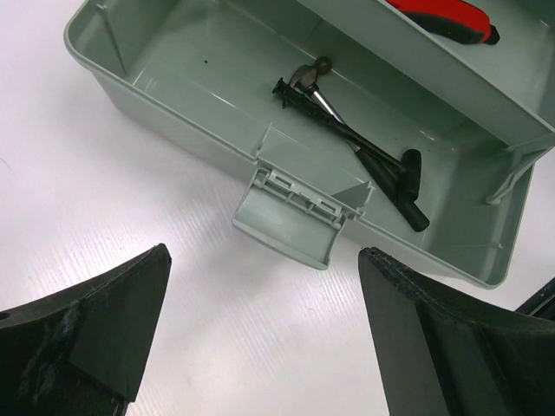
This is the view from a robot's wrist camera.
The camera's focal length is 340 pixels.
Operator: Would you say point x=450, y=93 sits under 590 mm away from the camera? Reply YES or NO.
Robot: YES
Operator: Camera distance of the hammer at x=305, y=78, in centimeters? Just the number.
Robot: 39.2
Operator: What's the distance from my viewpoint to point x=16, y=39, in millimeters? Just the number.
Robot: 328
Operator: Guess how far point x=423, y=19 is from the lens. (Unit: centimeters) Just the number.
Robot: 30.0
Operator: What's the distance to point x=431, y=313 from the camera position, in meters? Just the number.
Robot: 0.081
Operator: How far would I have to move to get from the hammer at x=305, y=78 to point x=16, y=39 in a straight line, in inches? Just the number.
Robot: 11.6
